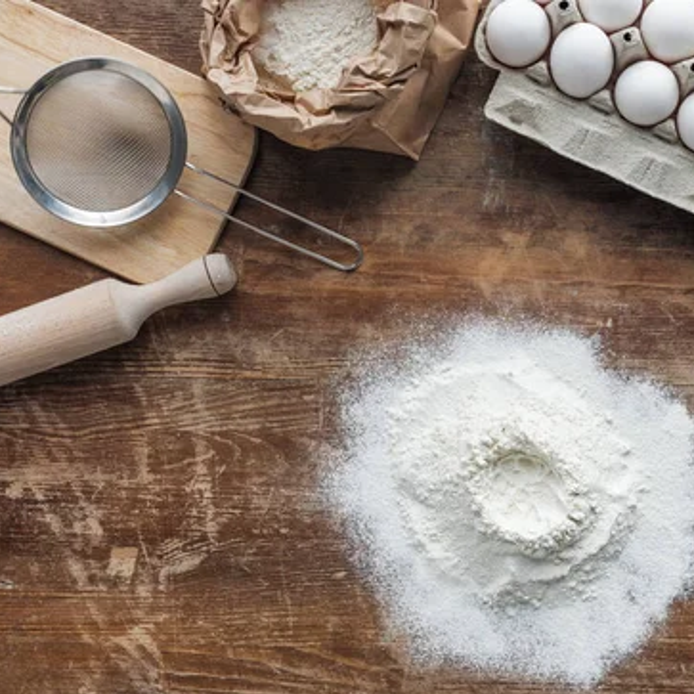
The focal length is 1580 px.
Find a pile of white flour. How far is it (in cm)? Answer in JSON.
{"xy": [520, 501], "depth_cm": 106.5}
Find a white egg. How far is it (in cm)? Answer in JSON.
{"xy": [582, 60], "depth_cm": 103.2}
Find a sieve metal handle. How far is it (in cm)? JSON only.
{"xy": [274, 236], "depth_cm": 109.2}
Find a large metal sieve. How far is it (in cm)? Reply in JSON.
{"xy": [113, 150], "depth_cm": 107.8}
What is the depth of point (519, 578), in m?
1.073
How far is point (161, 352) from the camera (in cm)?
110.5
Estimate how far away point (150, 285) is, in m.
1.067
